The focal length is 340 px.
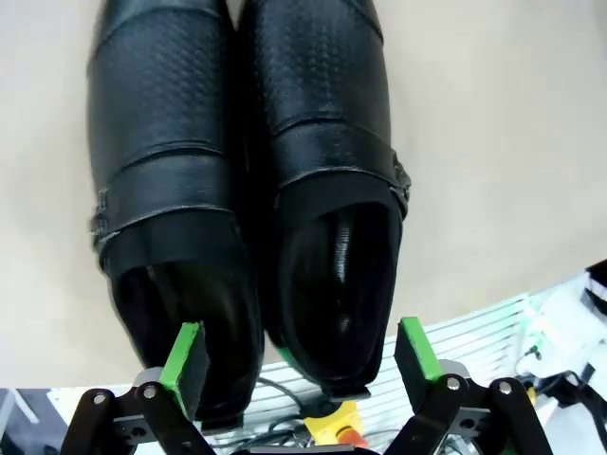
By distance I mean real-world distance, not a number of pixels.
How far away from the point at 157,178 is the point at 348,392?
0.438ft

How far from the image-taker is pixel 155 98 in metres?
0.126

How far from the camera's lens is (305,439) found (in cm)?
49.0

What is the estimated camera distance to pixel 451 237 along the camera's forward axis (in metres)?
0.273

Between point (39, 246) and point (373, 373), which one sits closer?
point (373, 373)

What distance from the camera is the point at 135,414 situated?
0.088 metres

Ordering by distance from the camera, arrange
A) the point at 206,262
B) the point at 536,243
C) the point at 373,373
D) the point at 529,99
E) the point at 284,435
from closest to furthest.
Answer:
the point at 206,262 < the point at 373,373 < the point at 529,99 < the point at 536,243 < the point at 284,435

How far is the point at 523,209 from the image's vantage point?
0.286 m

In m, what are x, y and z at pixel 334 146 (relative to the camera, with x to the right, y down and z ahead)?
(0.012, -0.034, 0.130)

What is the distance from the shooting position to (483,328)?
0.546 meters

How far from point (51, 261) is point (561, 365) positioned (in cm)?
81.1

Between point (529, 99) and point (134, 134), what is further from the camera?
point (529, 99)

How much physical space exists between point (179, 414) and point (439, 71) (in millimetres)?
253

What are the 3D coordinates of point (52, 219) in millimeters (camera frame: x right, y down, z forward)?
(-167, -9, 187)

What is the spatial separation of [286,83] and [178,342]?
11.4 centimetres

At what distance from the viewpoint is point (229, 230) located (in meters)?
0.122

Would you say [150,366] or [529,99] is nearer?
[150,366]

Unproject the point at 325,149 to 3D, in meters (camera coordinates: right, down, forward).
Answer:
(0.009, -0.032, 0.130)

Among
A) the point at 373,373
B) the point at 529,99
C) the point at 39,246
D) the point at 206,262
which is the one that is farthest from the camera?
the point at 529,99

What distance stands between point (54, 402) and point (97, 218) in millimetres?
458

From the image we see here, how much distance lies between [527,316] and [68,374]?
0.723 m

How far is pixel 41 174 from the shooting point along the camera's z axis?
17.5cm

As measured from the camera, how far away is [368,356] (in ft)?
0.552
